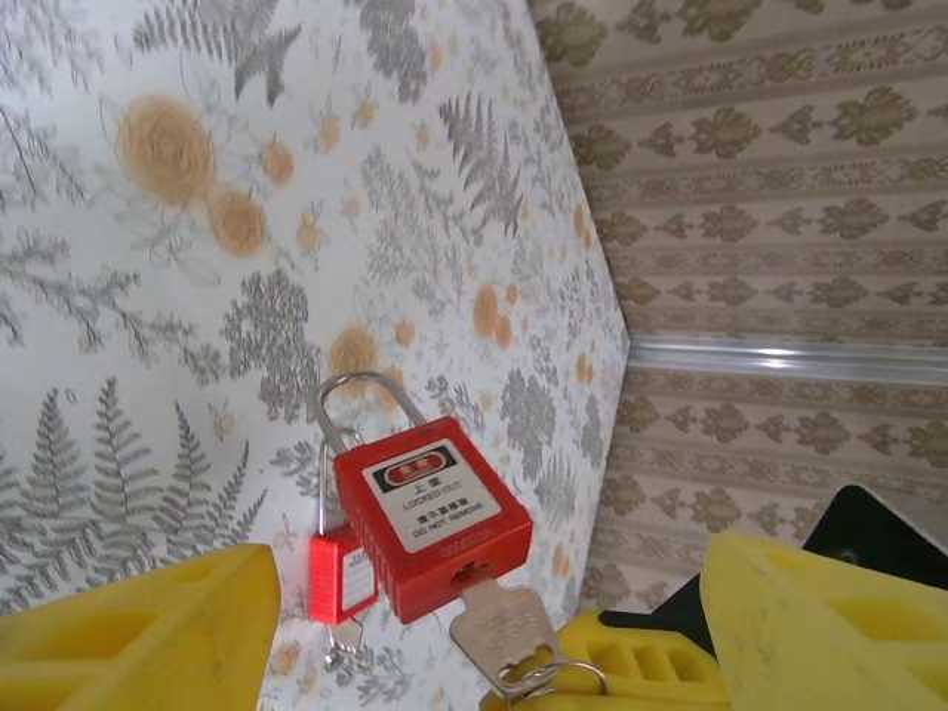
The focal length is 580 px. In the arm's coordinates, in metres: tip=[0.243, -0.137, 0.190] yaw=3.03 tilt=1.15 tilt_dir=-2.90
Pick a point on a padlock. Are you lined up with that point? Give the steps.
Padlock: pixel (439, 525)
Where the gripper would land, going straight down: left of the picture
Offset right in the picture ~ 0.038 m
Offset up in the picture ~ -0.014 m
Picture right, in the arm's axes = (cos(yaw), sin(yaw)) = (cos(3.03), sin(3.03)) = (-0.994, 0.111)
Picture up, in the arm's axes = (-sin(yaw), cos(yaw)) = (-0.111, -0.994)
Move = offset right * picture right + offset up * picture up = 0.038 * (-0.994, 0.111) + (-0.014) * (-0.111, -0.994) = (-0.036, 0.018) m
New position = tip + move = (0.243, -0.137) + (-0.036, 0.018) = (0.207, -0.119) m
Length of the move = sqrt((-0.036)**2 + 0.018**2) = 0.040 m
Lined up (within 0.02 m)? 0.040 >= 0.02, so no
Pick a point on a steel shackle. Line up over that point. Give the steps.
Steel shackle: pixel (379, 378)
Where the gripper would land, going straight down: left of the picture
Offset right in the picture ~ 0.199 m
Offset up in the picture ~ -0.011 m
Picture right, in the arm's axes = (cos(yaw), sin(yaw)) = (cos(3.03), sin(3.03)) = (-0.994, 0.111)
Picture up, in the arm's axes = (-sin(yaw), cos(yaw)) = (-0.111, -0.994)
Move = offset right * picture right + offset up * picture up = 0.199 * (-0.994, 0.111) + (-0.011) * (-0.111, -0.994) = (-0.197, 0.033) m
New position = tip + move = (0.243, -0.137) + (-0.197, 0.033) = (0.046, -0.104) m
Length of the move = sqrt((-0.197)**2 + 0.033**2) = 0.200 m
Already lined up (within 0.02 m)? 0.200 >= 0.02, so no
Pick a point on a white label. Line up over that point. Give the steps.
White label: pixel (430, 492)
Where the gripper would land, going straight down: left of the picture
Offset right in the picture ~ 0.044 m
Offset up in the picture ~ -0.008 m
Picture right, in the arm's axes = (cos(yaw), sin(yaw)) = (cos(3.03), sin(3.03)) = (-0.994, 0.111)
Picture up, in the arm's axes = (-sin(yaw), cos(yaw)) = (-0.111, -0.994)
Move = offset right * picture right + offset up * picture up = 0.044 * (-0.994, 0.111) + (-0.008) * (-0.111, -0.994) = (-0.043, 0.013) m
New position = tip + move = (0.243, -0.137) + (-0.043, 0.013) = (0.200, -0.124) m
Length of the move = sqrt((-0.043)**2 + 0.013**2) = 0.045 m
Already lined up (within 0.02 m)? 0.045 >= 0.02, so no
